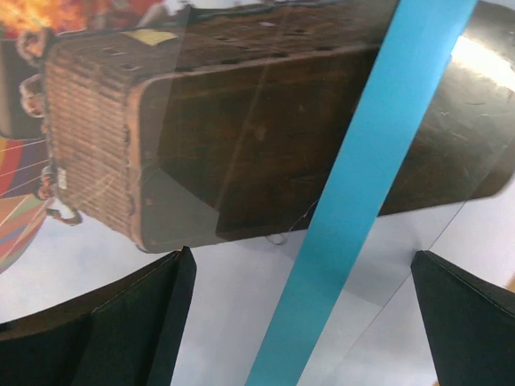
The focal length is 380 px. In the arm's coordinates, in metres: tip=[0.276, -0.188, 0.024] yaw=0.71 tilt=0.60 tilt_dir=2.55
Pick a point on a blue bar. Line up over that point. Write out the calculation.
Blue bar: at (433, 11)
Where the gripper would land: (303, 255)
Error right in the image: about 0.041 m
Error up in the image: about 0.085 m
Image right, in the arm's axes = (cos(yaw), sin(yaw)) = (cos(0.71), sin(0.71)) = (0.758, 0.652)
Image up, in the arm's axes = (-sin(yaw), cos(yaw)) = (-0.652, 0.758)
Move = error right * image right + error up * image up = 0.041 * (0.758, 0.652) + 0.085 * (-0.652, 0.758) = (-0.024, 0.091) m
Target = tip + move = (0.276, -0.188) + (-0.024, 0.091) = (0.252, -0.097) m
Length of the move = sqrt((-0.024)^2 + 0.091^2) = 0.094 m
Lined up before the move (within 0.02 m)? 0.094 >= 0.02, so no
